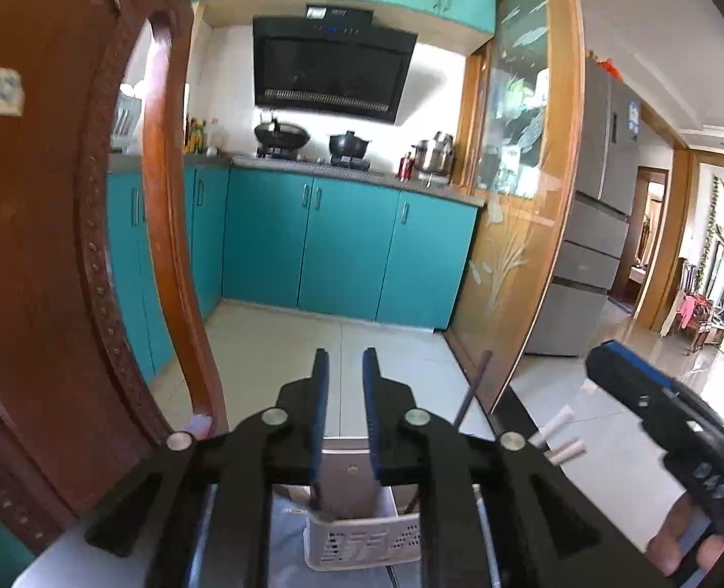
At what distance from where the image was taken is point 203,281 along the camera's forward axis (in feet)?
4.190

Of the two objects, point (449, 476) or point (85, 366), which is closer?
point (449, 476)

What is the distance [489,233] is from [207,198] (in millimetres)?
1314

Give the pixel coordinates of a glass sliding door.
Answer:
[523,209]

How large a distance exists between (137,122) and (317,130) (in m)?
1.286

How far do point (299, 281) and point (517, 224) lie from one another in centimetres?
109.4

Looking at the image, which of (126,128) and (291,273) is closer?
(126,128)

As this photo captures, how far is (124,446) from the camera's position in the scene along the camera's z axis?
151mm

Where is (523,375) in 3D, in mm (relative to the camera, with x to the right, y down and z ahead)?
(882, 446, 1486)

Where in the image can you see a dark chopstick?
(470, 393)

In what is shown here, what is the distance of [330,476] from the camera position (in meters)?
0.238

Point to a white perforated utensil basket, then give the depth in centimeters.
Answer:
(362, 537), 19.2 centimeters

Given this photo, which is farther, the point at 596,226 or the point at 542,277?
the point at 596,226

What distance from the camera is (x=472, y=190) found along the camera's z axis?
165.8 centimetres

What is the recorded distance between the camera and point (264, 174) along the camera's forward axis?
1.365m

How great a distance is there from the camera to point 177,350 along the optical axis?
0.276 meters

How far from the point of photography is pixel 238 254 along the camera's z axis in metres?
1.503

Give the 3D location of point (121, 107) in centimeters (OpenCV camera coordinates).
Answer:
(-63.3, -49.2, 52.0)

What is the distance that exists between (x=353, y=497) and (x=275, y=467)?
0.238 m

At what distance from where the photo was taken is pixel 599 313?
1580mm
